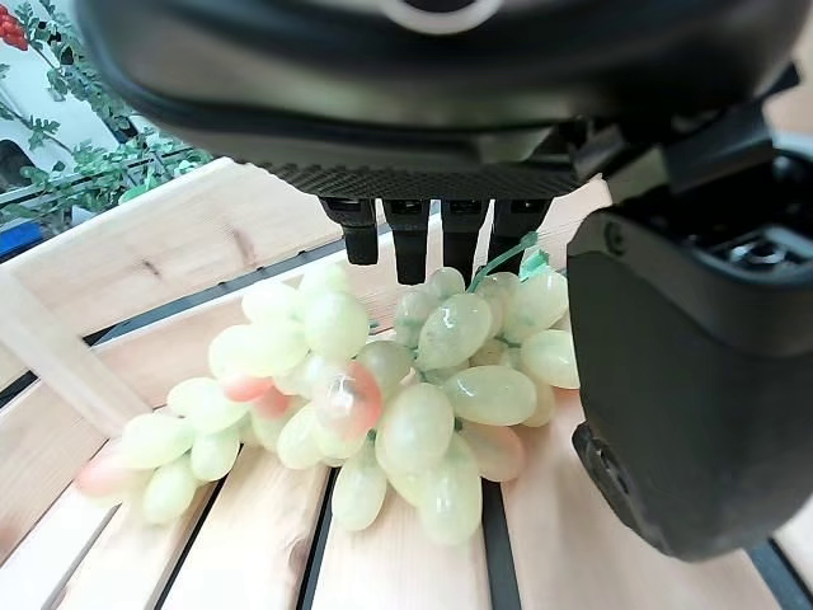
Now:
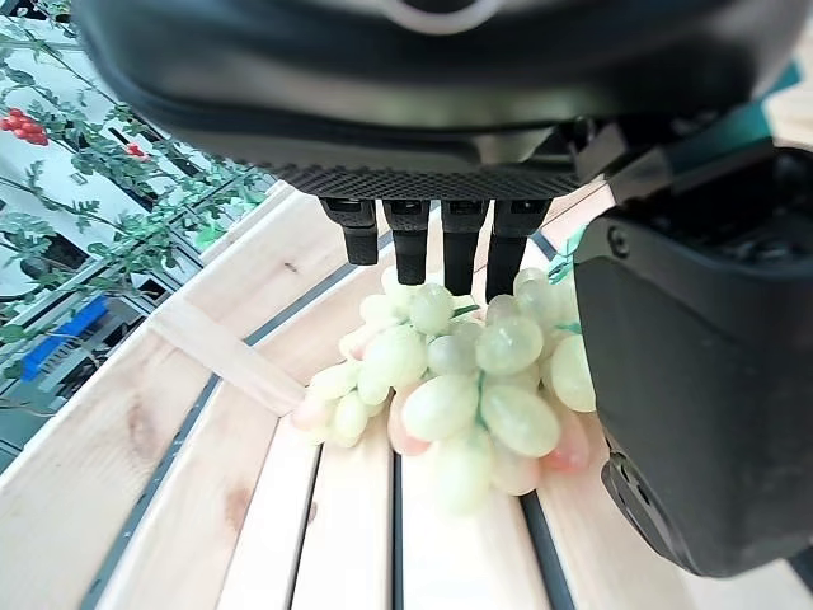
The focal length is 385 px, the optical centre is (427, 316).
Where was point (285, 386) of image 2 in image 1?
[123, 404]
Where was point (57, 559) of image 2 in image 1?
out of view
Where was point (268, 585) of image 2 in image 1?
out of view
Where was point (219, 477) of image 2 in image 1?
out of view
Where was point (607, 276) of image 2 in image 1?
on the gripper
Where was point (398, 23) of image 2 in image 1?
on the gripper
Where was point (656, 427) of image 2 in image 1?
on the gripper
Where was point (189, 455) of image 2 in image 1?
out of view
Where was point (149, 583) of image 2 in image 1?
out of view
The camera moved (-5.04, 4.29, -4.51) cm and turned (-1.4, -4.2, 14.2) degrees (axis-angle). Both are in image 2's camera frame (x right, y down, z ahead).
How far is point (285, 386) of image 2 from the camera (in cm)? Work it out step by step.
Same point in image 1: (123, 404)
Lens distortion: small
With the camera's turn undone = (123, 404) rotated by (1.4, 4.2, -14.2) degrees = (195, 454)
Disparity in x = 195 - 285 = -90 px
Pixels from centre = 195 - 427 = -232 px
Depth = (focal length · move right - pixels from centre · move ahead) / disparity = (385 · (-5.04) - (-232) · (-4.51)) / (-90) = (-1940.4 - 1046.32) / (-90) = -2986.72 / (-90) = 33.2 cm
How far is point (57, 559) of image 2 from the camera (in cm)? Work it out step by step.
Same point in image 1: out of view, so can't triangulate
Depth ≈ 17.6 cm
